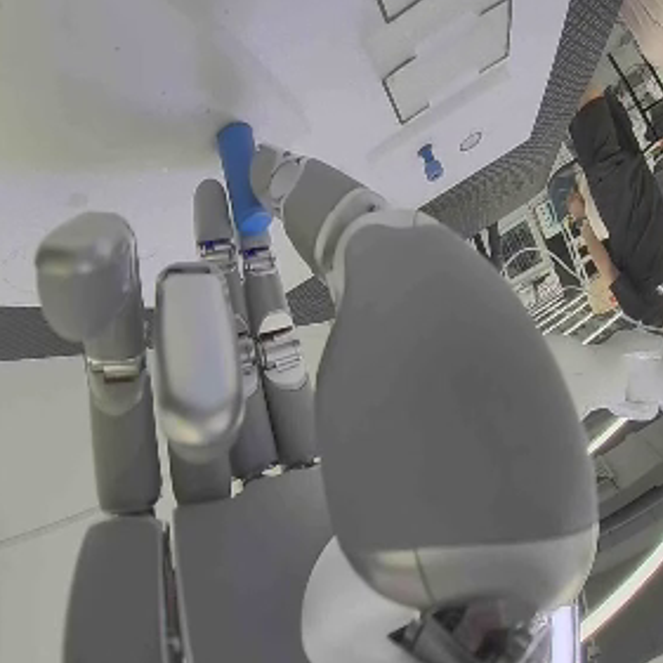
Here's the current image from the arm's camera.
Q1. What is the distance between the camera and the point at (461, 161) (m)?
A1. Close to 0.257 m.

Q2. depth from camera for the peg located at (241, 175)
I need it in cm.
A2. Somewhere near 11.8 cm.

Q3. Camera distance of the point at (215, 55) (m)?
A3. The camera is 0.091 m from the point at (215, 55).

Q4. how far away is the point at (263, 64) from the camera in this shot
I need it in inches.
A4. Maybe 4.1 in.

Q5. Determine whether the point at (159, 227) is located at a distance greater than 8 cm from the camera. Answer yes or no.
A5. yes

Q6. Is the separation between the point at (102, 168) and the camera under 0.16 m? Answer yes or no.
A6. yes

